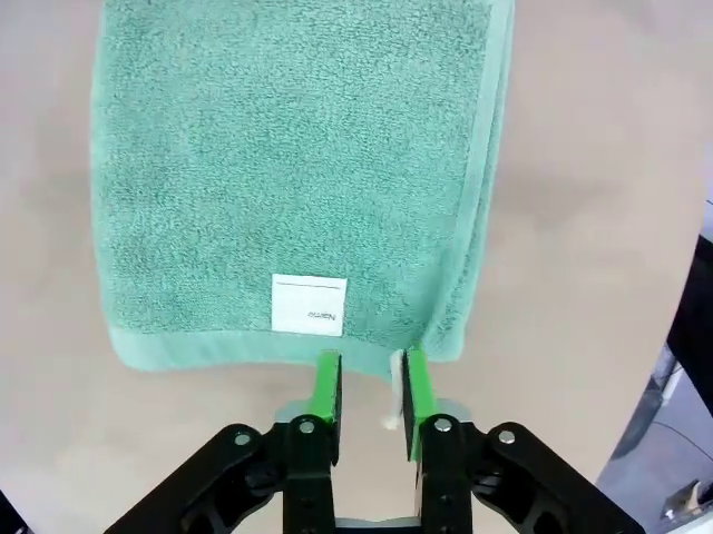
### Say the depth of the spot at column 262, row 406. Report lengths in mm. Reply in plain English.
It's roughly 211 millimeters from the lens.

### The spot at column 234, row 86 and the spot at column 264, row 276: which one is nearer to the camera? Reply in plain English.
The spot at column 234, row 86.

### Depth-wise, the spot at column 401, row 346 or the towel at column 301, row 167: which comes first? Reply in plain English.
The towel at column 301, row 167, it seems.

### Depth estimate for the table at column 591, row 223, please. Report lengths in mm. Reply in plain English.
About 175 millimeters.

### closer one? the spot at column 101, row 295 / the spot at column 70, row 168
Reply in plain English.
The closer one is the spot at column 70, row 168.

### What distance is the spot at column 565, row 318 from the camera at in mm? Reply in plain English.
The camera is 195 millimeters from the spot at column 565, row 318.

